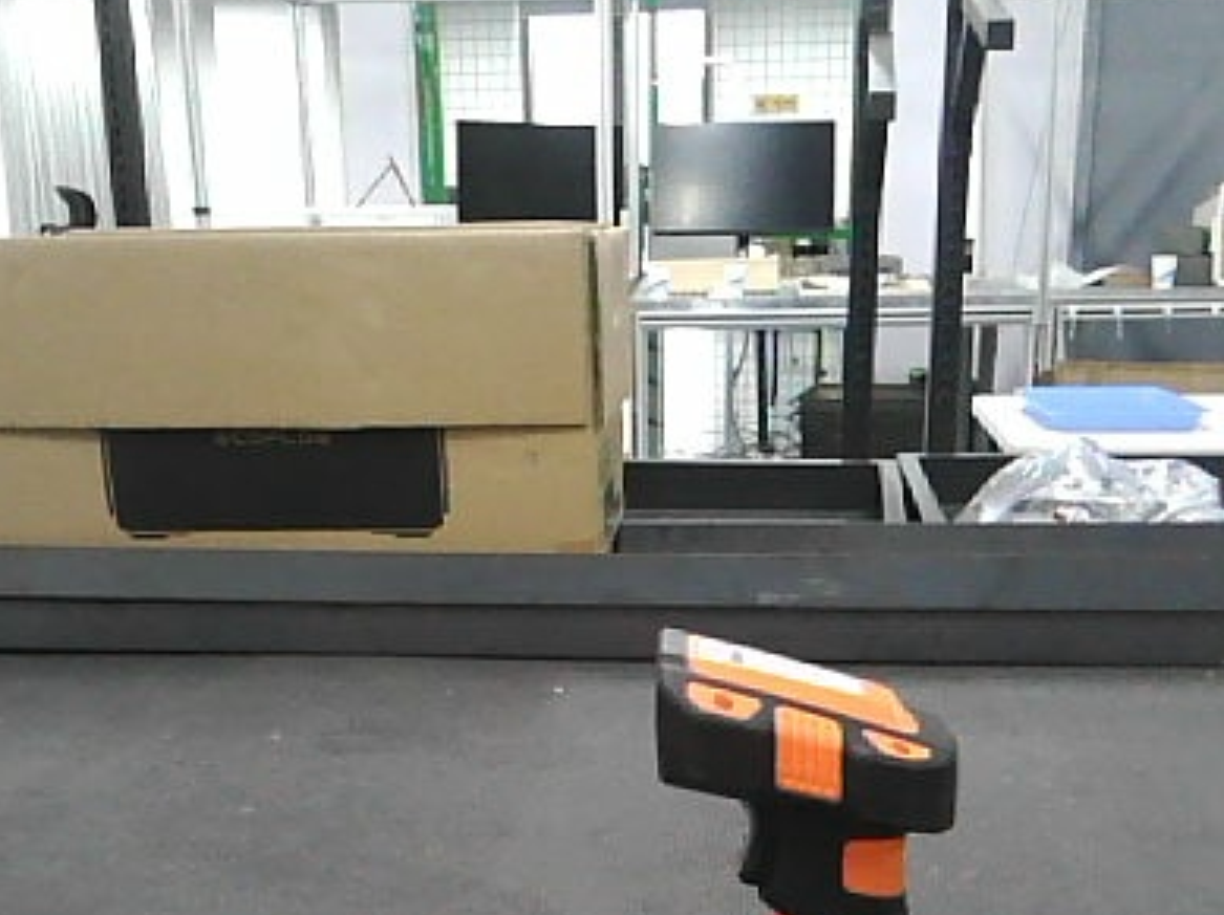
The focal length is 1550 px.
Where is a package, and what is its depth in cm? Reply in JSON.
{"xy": [240, 388], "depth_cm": 111.0}
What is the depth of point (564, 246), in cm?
106.7
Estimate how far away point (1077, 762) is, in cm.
90.1
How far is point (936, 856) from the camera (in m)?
0.781
